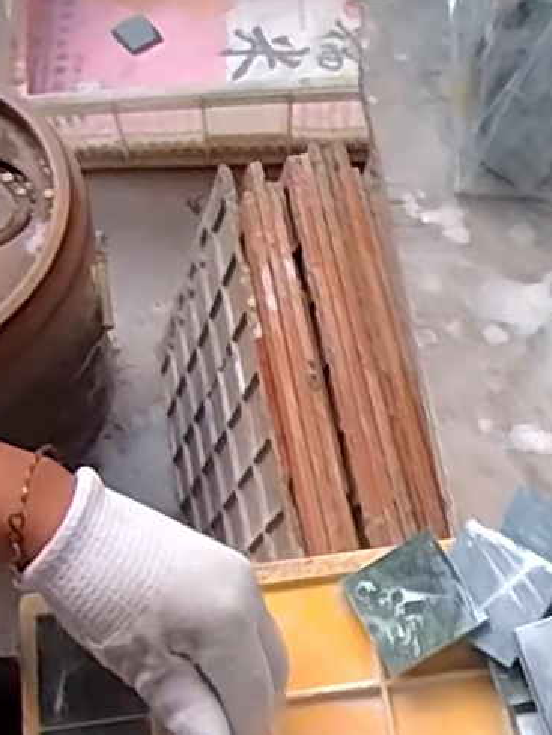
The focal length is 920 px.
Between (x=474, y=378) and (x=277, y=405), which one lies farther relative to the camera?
(x=277, y=405)

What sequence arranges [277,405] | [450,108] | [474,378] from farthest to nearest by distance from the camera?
[277,405] → [450,108] → [474,378]

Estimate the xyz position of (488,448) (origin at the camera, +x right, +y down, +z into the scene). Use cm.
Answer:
(10.7, 4.1, 47.4)

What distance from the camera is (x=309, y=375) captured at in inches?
25.40

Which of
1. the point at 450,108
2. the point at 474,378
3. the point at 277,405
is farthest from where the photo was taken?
the point at 277,405

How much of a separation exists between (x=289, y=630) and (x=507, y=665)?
100mm

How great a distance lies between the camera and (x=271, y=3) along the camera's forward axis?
1106 millimetres

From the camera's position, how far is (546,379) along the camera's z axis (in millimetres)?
488

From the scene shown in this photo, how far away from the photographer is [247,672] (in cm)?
35.3

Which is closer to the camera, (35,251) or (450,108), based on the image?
(450,108)

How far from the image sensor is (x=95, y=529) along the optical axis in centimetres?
35.9

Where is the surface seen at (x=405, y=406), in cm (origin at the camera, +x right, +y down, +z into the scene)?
(8.9, 2.7, 64.5)

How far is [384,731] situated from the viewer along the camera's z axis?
412 millimetres

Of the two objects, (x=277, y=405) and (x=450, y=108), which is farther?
(x=277, y=405)

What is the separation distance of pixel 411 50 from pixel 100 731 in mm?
419

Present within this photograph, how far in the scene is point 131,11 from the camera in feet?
3.595

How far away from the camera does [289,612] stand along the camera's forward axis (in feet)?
1.444

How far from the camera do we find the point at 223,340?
0.761 meters

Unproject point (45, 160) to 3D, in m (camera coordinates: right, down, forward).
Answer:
(-0.180, -0.161, 0.706)

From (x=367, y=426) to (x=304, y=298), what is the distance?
0.121 metres

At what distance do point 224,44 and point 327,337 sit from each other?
1.876ft

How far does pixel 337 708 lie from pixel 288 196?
39.6cm

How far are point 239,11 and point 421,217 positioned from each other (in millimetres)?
680
